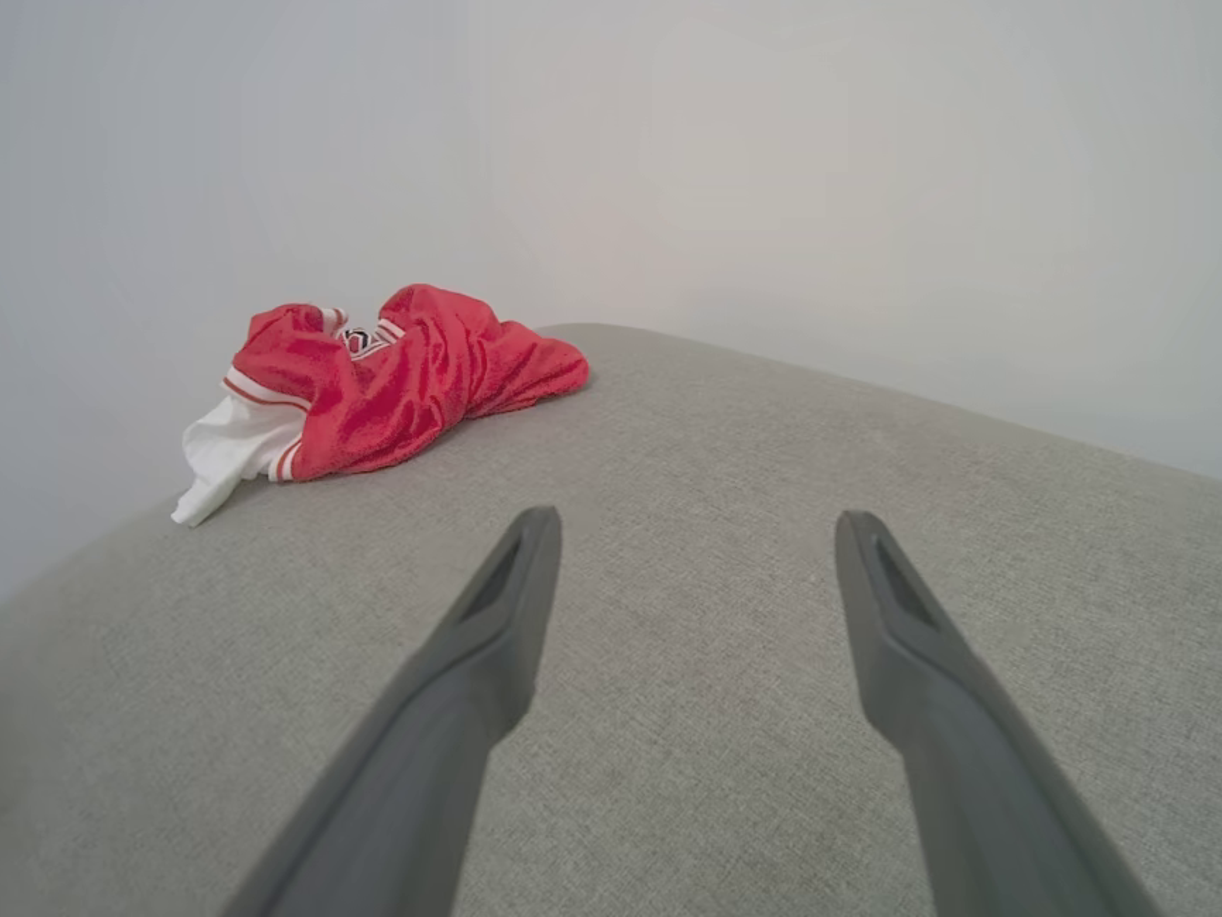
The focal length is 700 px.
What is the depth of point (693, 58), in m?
0.601
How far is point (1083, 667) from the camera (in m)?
0.243
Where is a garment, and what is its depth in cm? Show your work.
Pixel: (347, 392)
Edges: (186, 431), (527, 328)
Apparent size = sqrt((527 - 186)^2 + (431 - 328)^2) = 356 px
Physical size: about 22.2 cm
Distance from the camera = focal length * physical size / apparent size = 700 * 22.2 / 356 = 43.7 cm
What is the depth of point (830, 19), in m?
0.514
